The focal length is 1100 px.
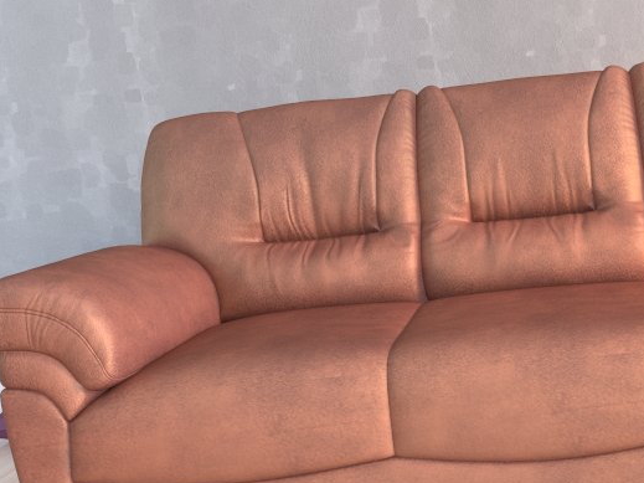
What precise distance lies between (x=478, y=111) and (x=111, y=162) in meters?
1.70

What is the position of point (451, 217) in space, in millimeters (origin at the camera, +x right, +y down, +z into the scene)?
(319, -58, 2710)

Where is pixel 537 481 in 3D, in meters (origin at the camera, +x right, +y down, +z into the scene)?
(0.40, 0.44, 2.05)

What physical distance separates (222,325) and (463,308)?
0.60m

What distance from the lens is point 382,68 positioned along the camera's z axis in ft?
12.3

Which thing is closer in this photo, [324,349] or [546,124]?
[324,349]

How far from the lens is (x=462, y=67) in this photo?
371cm

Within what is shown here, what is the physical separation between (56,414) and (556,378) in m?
0.97

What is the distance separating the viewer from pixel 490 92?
2785mm

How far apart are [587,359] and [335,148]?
1.03m

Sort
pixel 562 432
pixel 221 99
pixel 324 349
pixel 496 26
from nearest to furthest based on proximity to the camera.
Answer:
1. pixel 562 432
2. pixel 324 349
3. pixel 496 26
4. pixel 221 99

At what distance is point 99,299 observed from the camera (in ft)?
7.38

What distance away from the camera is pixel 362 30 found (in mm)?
3764

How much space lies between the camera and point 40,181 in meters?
4.08

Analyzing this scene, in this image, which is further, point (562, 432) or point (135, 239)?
point (135, 239)

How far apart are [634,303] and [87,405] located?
111cm

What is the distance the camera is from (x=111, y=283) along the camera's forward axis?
236 centimetres

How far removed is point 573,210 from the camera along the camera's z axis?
269 cm

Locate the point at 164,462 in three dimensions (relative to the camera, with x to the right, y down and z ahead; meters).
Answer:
(-0.30, 0.42, 2.18)

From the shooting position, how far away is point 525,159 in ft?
8.77

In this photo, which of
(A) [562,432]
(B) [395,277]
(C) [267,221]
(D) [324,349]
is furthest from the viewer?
(C) [267,221]

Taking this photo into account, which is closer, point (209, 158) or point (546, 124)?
point (546, 124)

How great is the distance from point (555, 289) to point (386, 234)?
466 millimetres
